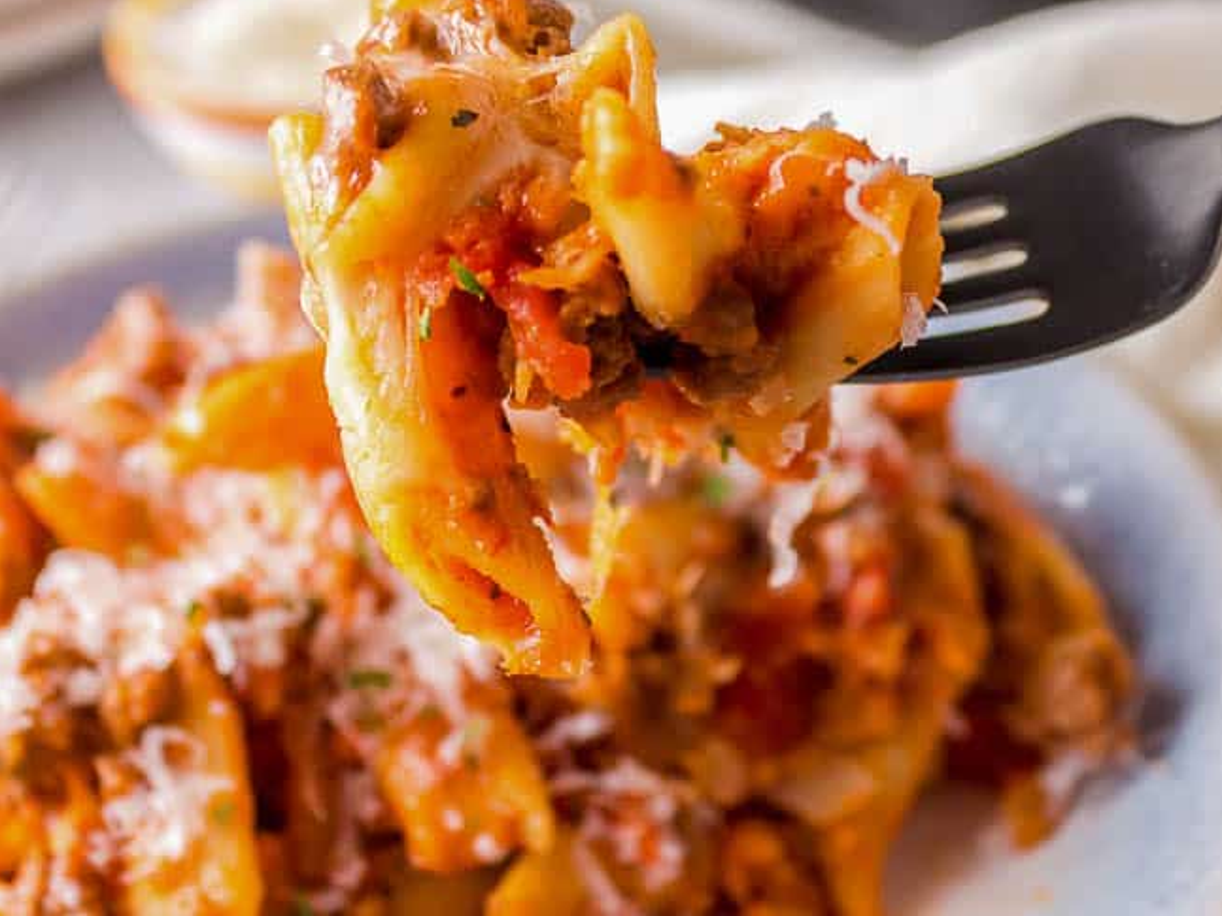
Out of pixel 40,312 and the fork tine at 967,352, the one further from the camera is pixel 40,312.
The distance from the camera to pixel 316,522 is 28.0 centimetres.
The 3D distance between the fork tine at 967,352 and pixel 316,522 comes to 7.5 centimetres.
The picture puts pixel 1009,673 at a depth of 30.0 centimetres.
